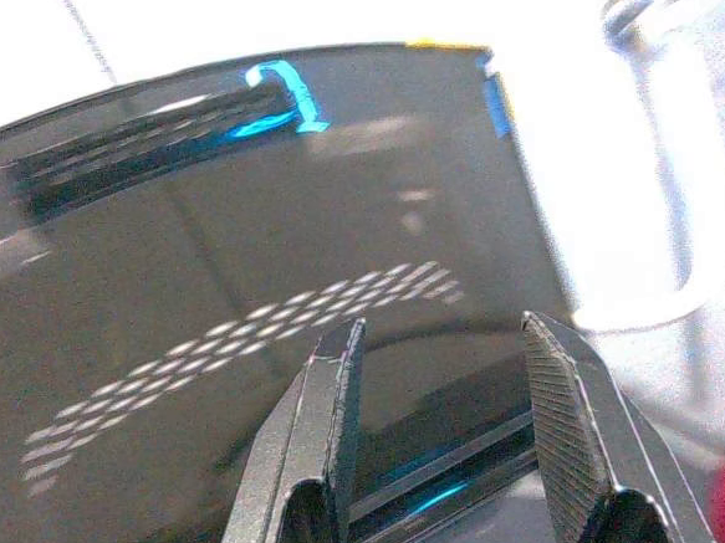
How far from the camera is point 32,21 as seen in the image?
31.1 cm

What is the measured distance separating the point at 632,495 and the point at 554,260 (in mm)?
297

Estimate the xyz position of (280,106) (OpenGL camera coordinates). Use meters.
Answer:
(-0.046, 0.093, -0.287)

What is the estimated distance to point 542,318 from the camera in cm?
10.1

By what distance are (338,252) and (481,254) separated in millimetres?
95

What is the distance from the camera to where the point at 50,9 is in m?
0.313

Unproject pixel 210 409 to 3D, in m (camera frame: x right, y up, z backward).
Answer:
(-0.086, -0.078, -0.291)

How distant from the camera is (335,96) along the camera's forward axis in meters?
0.296

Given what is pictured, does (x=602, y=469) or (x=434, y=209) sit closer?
(x=602, y=469)

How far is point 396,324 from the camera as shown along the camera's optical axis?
319 millimetres

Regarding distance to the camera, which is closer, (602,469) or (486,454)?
(602,469)

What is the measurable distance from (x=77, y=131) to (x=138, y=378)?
0.434 ft

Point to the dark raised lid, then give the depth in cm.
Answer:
(228, 296), 28.7 cm

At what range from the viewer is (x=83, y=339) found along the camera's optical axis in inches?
10.54

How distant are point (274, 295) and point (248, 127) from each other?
0.312 feet

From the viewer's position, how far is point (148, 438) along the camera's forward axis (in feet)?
0.926

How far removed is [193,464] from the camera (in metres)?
0.290

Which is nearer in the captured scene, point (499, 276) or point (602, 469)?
point (602, 469)
